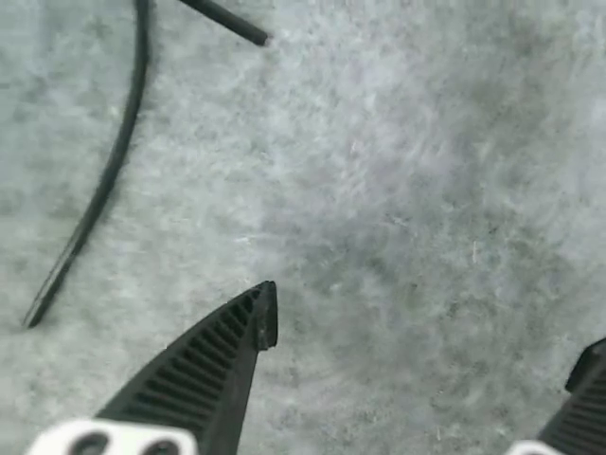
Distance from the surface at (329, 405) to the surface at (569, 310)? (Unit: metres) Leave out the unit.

0.087

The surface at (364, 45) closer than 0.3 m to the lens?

Yes

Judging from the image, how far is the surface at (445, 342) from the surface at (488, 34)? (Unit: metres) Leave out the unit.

0.102

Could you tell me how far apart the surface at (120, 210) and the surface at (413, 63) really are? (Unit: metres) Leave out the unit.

0.104

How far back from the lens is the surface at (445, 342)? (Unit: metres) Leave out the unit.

0.142

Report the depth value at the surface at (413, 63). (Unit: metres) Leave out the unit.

0.138

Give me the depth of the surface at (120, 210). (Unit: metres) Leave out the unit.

0.133

